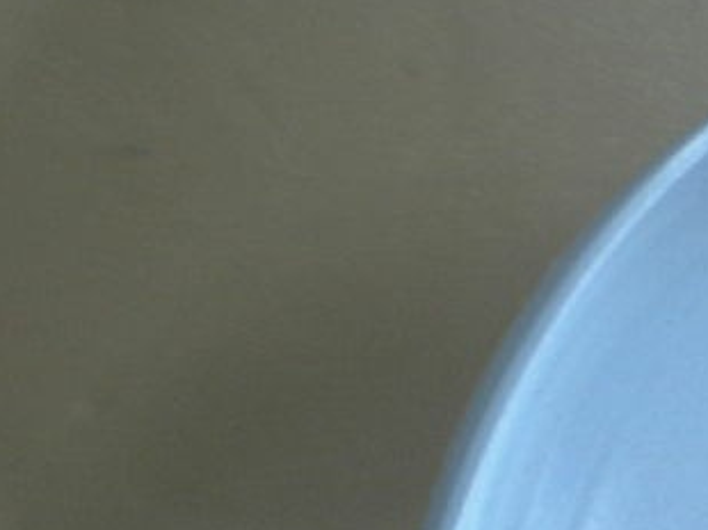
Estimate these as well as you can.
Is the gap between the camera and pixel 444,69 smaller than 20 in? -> Yes
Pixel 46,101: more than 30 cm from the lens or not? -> No
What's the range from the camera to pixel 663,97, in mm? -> 246
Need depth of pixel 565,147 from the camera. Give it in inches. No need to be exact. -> 9
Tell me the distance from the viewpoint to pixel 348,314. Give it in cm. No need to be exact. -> 23
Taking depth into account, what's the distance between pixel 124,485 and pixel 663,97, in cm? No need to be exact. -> 15
